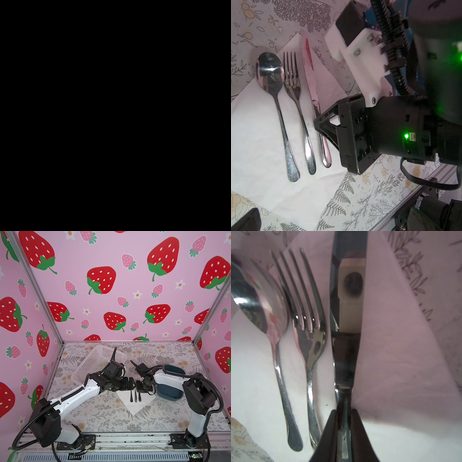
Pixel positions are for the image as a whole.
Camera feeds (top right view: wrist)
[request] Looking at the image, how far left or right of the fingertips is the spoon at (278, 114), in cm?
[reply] 7.4cm left
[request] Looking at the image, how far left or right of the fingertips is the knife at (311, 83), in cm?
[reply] 3.3cm left
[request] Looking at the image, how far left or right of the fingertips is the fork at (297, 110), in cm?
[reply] 5.1cm left
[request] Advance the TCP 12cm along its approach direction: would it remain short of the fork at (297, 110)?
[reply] Yes
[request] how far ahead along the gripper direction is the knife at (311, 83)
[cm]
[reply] 18.0cm
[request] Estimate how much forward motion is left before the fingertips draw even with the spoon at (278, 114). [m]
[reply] 0.138m
